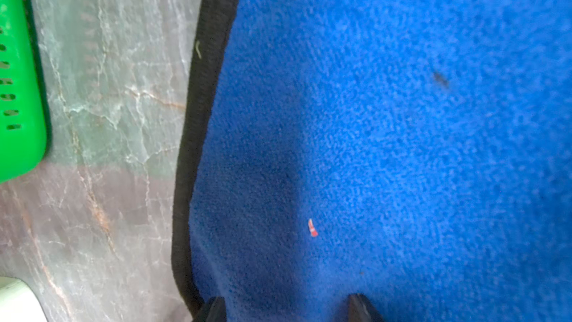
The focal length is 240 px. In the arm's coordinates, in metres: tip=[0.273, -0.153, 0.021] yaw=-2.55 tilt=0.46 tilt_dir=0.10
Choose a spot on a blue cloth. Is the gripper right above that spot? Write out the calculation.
Blue cloth: pixel (426, 109)
Where the gripper would land: (296, 290)
Gap right in the image ≈ 0.040 m
Gap up in the image ≈ 0.071 m
Image right, in the arm's axes = (cos(yaw), sin(yaw)) = (cos(-2.55), sin(-2.55)) = (-0.830, -0.558)
Image up, in the arm's axes = (-sin(yaw), cos(yaw)) = (0.558, -0.830)
Move = gap right × image right + gap up × image up = 0.040 × (-0.830, -0.558) + 0.071 × (0.558, -0.830) = (0.006, -0.081) m
Goal = tip + move = (0.273, -0.153) + (0.006, -0.081) = (0.279, -0.234) m
Length of the move = √(0.006² + (-0.081)²) = 0.081 m
Lined up (within 0.02 m)? 0.081 ≥ 0.02, so no
